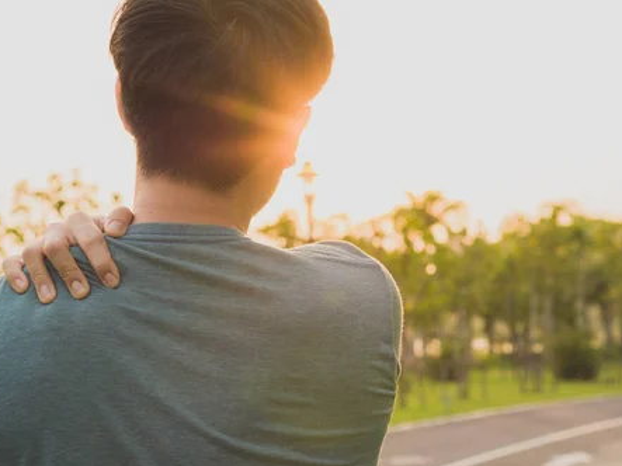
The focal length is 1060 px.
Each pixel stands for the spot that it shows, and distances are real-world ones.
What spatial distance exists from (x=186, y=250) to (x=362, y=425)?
35 cm

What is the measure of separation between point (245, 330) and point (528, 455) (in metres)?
14.0

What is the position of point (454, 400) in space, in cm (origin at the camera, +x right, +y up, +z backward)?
(387, -454, -2848)

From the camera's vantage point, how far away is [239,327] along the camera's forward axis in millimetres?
1349

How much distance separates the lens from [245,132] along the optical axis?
4.75ft

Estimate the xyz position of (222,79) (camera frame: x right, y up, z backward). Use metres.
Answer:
(-0.12, 0.20, -1.41)

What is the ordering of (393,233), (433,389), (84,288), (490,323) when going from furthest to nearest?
1. (490,323)
2. (433,389)
3. (393,233)
4. (84,288)

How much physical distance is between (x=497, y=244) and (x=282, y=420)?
206 ft

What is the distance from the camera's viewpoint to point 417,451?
1558cm

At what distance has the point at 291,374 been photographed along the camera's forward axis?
53.9 inches

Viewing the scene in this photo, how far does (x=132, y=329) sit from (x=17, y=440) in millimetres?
189

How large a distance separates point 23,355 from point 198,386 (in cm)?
21

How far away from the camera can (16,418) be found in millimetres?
1264

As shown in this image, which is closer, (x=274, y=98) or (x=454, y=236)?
(x=274, y=98)

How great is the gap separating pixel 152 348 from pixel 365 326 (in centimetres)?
30

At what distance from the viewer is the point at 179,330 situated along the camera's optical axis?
1.32 metres

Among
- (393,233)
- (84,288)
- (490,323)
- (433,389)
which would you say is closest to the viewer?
(84,288)

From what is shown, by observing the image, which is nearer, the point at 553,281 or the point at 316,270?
the point at 316,270

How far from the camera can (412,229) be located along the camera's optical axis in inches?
1211

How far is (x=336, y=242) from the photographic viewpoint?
155 centimetres

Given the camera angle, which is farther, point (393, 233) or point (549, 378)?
point (549, 378)

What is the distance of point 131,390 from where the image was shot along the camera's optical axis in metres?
1.29

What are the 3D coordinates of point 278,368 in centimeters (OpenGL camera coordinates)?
(-4, -17, -136)
